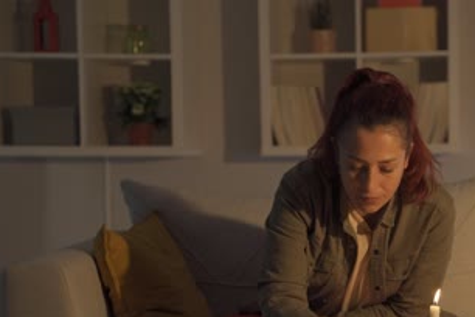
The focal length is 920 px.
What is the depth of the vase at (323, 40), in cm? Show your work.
Edge pixels: (310, 40), (335, 40)
Actual size ≈ 10.0 cm
Apparent size = 335 - 310 = 25 px
Depth = focal length · actual size / apparent size = 920 · 10.0 / 25 = 368.0 cm
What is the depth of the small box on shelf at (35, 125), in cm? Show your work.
Edge pixels: (2, 125), (77, 125)
Actual size ≈ 30.3 cm
Apparent size = 77 - 2 = 75 px
Depth = focal length · actual size / apparent size = 920 · 30.3 / 75 = 371.7 cm
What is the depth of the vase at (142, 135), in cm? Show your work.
Edge pixels: (127, 133), (153, 133)
Actual size ≈ 10.4 cm
Apparent size = 153 - 127 = 26 px
Depth = focal length · actual size / apparent size = 920 · 10.4 / 26 = 368.0 cm
